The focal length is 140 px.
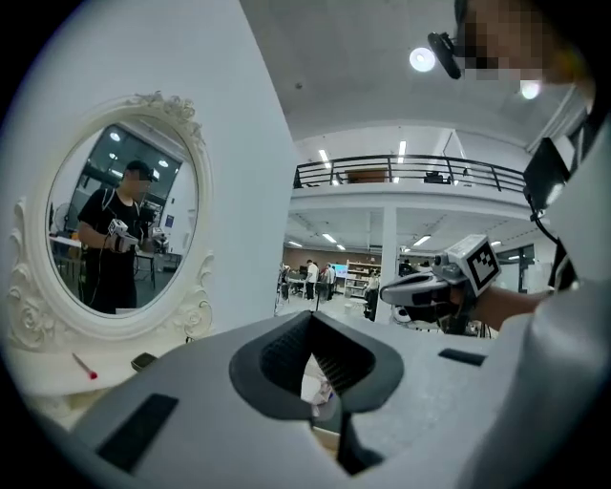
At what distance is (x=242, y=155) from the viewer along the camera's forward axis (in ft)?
1.803

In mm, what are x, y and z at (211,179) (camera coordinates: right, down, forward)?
(-337, -218, 430)

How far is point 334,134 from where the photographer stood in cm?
381.6

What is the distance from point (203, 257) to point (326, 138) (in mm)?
4979

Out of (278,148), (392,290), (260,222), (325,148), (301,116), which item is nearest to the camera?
(392,290)

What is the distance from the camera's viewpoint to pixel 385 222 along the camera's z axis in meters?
2.309

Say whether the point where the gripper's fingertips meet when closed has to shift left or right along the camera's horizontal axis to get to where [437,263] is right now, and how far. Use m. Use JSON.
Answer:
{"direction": "right", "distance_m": 0.215}

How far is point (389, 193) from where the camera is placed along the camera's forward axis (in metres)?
2.359

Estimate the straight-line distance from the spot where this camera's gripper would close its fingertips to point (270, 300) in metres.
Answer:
0.854

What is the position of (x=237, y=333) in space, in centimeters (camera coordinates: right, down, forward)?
(-4.1, 5.4, 7.0)

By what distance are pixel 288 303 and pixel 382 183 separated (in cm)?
414.6

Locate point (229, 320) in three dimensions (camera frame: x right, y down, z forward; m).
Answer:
(-0.344, 0.354, 0.546)

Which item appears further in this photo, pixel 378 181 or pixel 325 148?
pixel 325 148

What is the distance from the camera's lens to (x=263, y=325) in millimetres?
84

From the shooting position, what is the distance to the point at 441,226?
2770 millimetres

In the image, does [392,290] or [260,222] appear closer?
[392,290]

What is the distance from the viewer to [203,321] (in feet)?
1.361

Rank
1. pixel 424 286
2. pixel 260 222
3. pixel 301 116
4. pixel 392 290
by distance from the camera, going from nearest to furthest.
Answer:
pixel 424 286 < pixel 392 290 < pixel 260 222 < pixel 301 116

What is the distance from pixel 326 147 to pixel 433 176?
3.383m

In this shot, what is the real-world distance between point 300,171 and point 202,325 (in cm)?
371.2

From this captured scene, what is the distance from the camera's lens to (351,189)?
2619 millimetres

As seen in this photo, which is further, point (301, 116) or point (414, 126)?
point (301, 116)

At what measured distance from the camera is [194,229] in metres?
0.420

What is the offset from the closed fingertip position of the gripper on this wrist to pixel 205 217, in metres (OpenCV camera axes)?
(-0.361, -0.135, 0.329)

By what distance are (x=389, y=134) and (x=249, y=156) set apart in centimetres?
471.3

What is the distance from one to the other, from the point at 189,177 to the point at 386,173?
3.229 m

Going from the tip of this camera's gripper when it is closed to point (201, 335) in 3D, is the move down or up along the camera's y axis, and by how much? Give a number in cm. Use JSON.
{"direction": "down", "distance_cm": 29.2}
